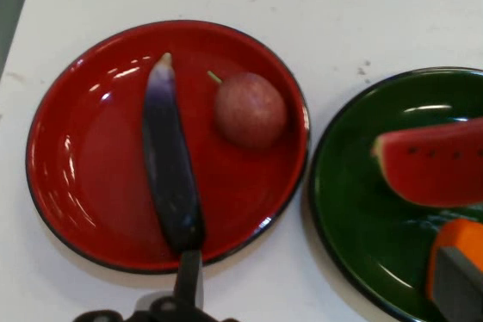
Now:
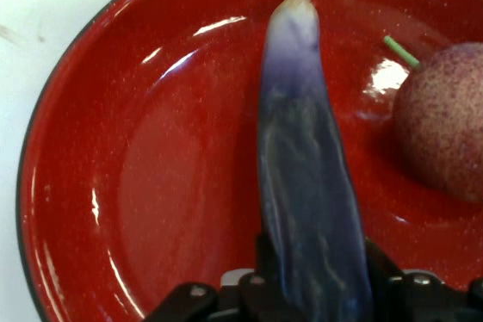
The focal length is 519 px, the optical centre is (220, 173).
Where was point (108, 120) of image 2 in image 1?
[72, 119]
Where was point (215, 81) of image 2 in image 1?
[130, 97]
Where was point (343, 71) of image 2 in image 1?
[195, 89]
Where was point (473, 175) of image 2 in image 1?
[232, 127]
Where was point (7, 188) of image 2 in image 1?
[21, 157]
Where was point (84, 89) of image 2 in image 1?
[59, 103]
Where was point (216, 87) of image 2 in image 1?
[130, 100]
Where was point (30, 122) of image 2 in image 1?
[31, 118]
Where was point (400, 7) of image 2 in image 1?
[221, 55]
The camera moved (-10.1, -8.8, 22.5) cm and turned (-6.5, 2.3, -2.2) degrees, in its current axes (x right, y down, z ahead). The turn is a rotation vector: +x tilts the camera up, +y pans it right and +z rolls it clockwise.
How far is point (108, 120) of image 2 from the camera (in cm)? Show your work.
In image 1: (72, 119)
Lens distortion: small
Corrected for the turn = (72, 119) rotated by (6.5, -2.3, 2.2) degrees = (49, 51)
Parallax in y = 51 − 120 = -69 px
Pixels from centre = 51 − 173 = -122 px
Depth = (focal length × move down − pixels from centre × move ahead) ÷ parallax = (519 × (-8.8) − (-122) × 22.5) ÷ (-69) = (-4567.2 − (-2745)) ÷ (-69) = -1822.2 ÷ (-69) = 26.4 cm
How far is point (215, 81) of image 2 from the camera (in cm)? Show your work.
In image 1: (130, 97)
Lens distortion: small
Corrected for the turn = (130, 97) rotated by (6.5, -2.3, 2.2) degrees = (110, 31)
Parallax in x = 110 − 215 = -105 px
Pixels from centre = 110 − 220 = -110 px
Depth = (focal length × move right − pixels from centre × move ahead) ÷ parallax = (519 × (-10.1) − (-110) × 22.5) ÷ (-105) = (-5241.9 − (-2475)) ÷ (-105) = -2766.9 ÷ (-105) = 26.4 cm
